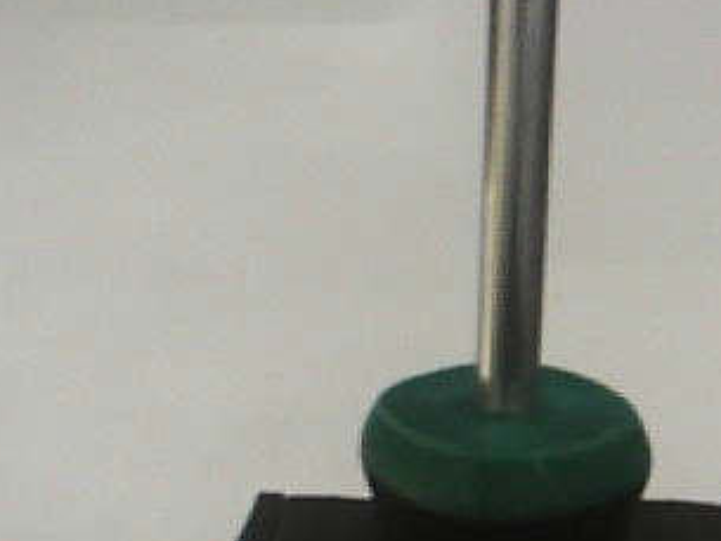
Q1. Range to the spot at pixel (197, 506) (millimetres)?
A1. 580 mm

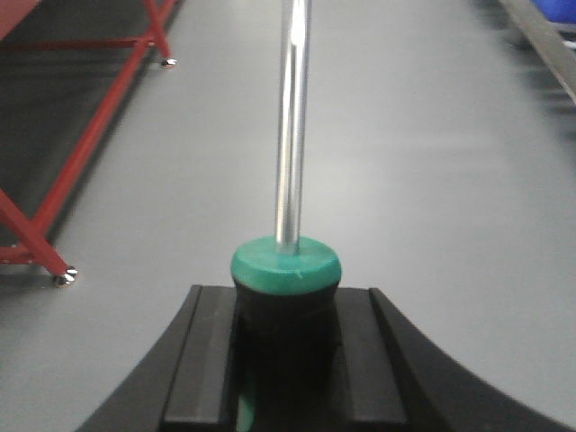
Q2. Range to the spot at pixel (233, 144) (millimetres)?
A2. 1885 mm

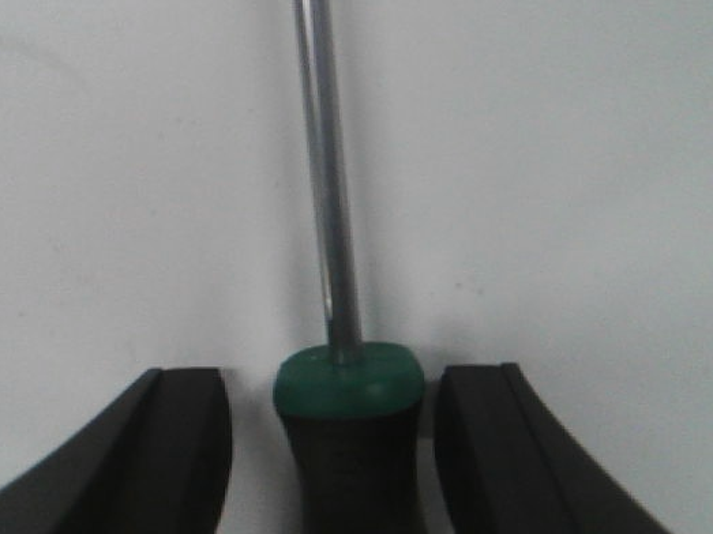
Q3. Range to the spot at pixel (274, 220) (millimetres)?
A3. 130 mm

